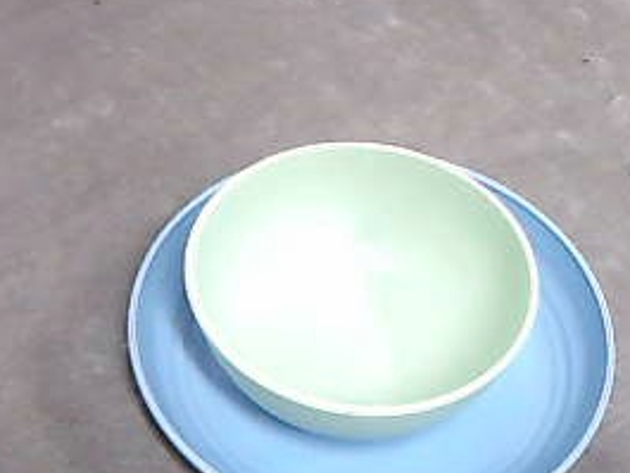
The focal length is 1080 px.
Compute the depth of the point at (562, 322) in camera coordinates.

469 millimeters.

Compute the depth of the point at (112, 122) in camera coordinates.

552 millimeters.

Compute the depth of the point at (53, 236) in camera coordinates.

501 millimeters.

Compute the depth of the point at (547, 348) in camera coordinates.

462 millimeters.

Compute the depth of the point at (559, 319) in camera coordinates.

470 millimeters.

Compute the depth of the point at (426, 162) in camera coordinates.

466 millimeters.

